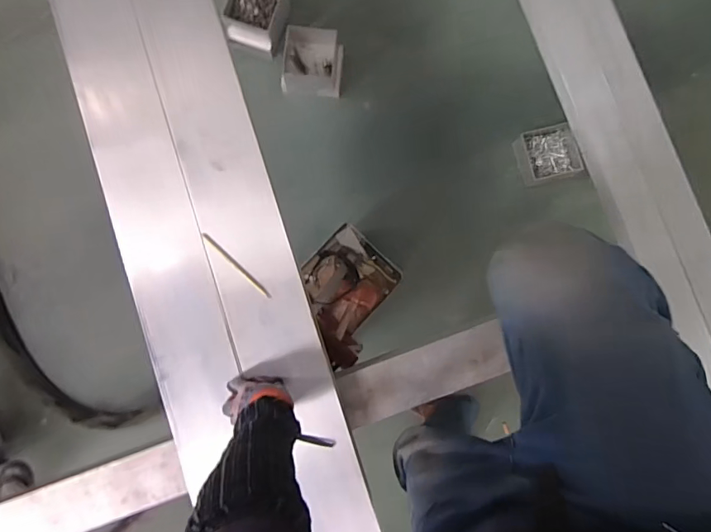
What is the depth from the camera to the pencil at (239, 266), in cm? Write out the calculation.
Opposite edges: (202, 232), (271, 297)
True span across the view ≈ 17.4 cm
Apparent span = √((271 - 202)² + (297 - 232)²) = 95 px
Focal length ≈ 460 px
Distance from the camera = focal length × true span / apparent span = 460 × 17.4 / 95 = 84.3 cm
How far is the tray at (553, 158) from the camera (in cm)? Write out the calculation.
Opposite edges: (517, 164), (579, 148)
True span across the view ≈ 19.5 cm
Apparent span = √((579 - 517)² + (164 - 148)²) = 64 px
Distance from the camera = focal length × true span / apparent span = 460 × 19.5 / 64 = 140.2 cm
